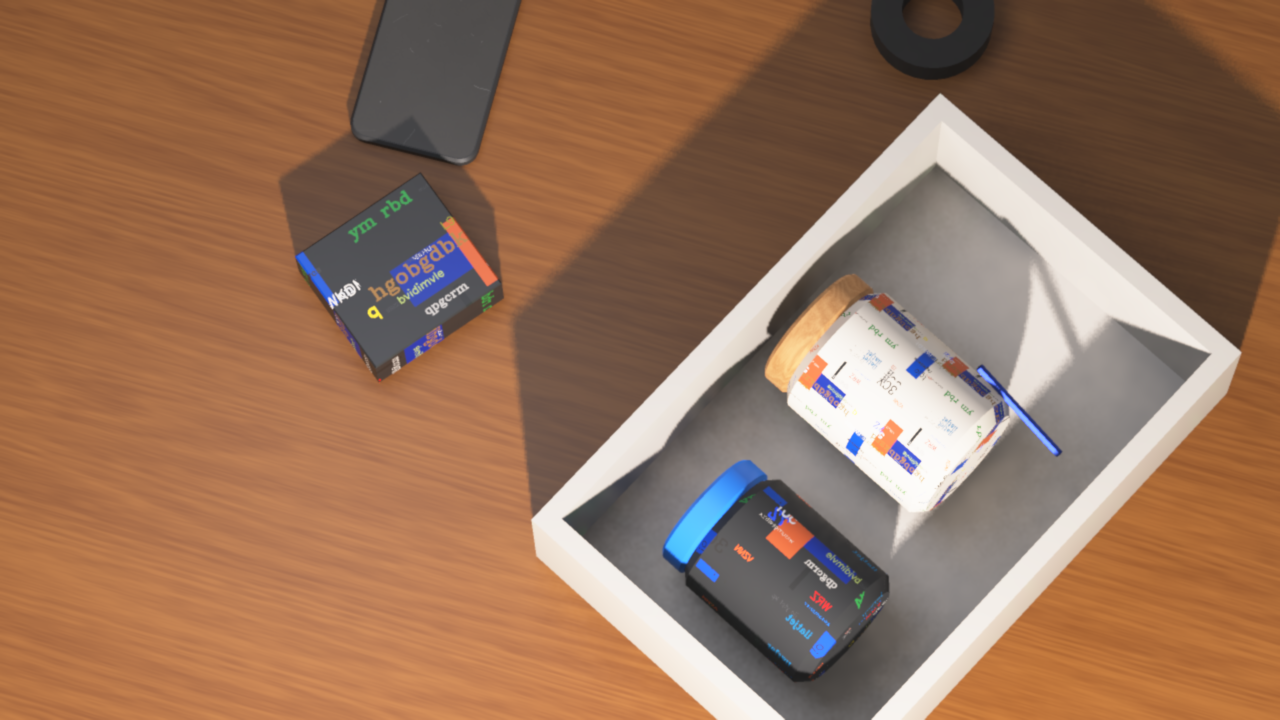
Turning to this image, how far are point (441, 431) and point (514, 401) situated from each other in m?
0.040

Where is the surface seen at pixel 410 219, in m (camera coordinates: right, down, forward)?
(-0.117, -0.072, 2.579)

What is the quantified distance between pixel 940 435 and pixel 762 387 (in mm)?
123

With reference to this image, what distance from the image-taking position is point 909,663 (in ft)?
8.325

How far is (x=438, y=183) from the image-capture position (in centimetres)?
261.3

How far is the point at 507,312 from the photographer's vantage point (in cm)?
259.4

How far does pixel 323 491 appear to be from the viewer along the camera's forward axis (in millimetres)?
2569

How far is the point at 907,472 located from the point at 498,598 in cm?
21.9

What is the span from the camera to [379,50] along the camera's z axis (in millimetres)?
2625

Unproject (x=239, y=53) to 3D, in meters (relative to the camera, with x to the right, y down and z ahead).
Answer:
(-0.208, -0.159, 2.634)

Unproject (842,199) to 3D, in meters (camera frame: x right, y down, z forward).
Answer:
(0.101, -0.080, 2.529)

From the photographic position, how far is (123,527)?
2.565 m

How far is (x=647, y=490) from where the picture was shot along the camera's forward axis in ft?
8.412

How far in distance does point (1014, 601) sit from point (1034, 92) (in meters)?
0.292

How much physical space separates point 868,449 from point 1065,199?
0.627 ft

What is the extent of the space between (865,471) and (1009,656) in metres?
0.119

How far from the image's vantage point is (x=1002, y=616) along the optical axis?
2.489m

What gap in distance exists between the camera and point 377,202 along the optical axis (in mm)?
2582
